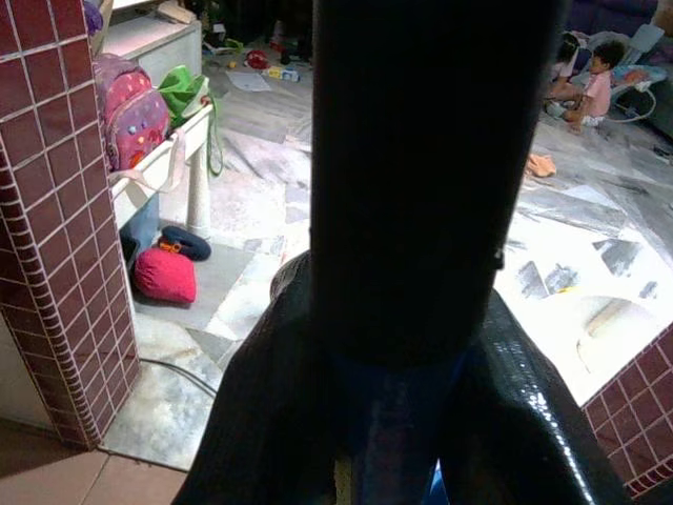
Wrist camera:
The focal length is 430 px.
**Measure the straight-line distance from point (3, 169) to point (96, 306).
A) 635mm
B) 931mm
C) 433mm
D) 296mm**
D

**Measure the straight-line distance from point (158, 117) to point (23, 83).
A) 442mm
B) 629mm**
A

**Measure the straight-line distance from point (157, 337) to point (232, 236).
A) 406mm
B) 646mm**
A

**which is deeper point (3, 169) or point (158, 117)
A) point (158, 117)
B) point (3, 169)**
A

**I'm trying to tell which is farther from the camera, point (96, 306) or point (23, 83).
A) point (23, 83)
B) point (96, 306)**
B

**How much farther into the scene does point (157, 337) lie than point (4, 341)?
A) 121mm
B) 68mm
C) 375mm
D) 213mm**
C

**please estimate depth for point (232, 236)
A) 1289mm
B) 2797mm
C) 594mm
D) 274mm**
A

